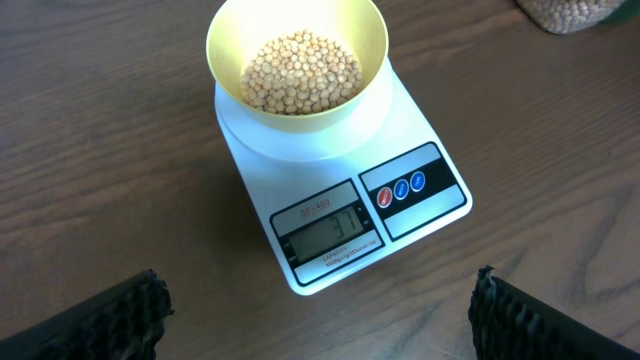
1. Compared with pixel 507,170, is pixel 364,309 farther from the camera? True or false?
false
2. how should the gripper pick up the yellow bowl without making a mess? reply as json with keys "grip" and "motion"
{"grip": "pinch the rim or sides gently but firmly", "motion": "lift slowly and keep it level so nothing spills"}
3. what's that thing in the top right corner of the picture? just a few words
clear container of round, pale beads or beans
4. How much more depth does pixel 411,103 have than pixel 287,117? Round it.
3 in
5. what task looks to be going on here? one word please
weighing
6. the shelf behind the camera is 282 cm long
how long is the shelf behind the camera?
the shelf behind the camera is 282 cm long.
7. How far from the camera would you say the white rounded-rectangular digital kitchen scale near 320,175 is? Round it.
10 in
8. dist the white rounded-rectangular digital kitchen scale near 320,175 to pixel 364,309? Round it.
4 in
